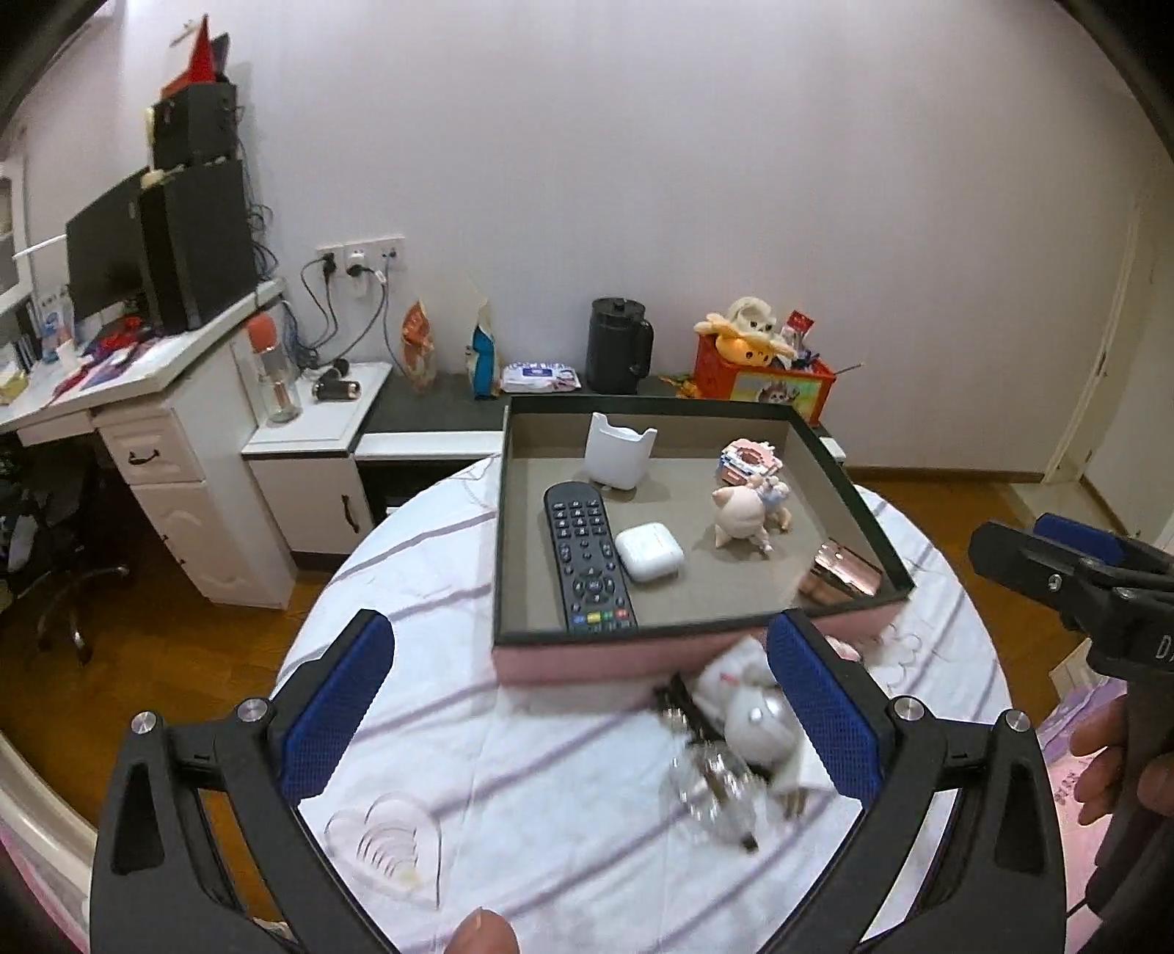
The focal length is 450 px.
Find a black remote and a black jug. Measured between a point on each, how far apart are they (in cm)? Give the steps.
Black remote: pixel (596, 604), depth ≈ 28.0 cm
Black jug: pixel (617, 336), depth ≈ 100.9 cm
Difference in the image plane ≈ 42.4 cm
Depth difference = 100.9 − 28.0 = 72.9 cm
Total distance = √(difference in the image plane² + depth difference²) = √(42.4² + 72.9²) = 84.3 cm
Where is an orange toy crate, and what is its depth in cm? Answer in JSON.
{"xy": [719, 379], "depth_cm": 101.9}
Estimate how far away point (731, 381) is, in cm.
100.3
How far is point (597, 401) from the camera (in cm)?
39.8
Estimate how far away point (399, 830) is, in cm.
17.1
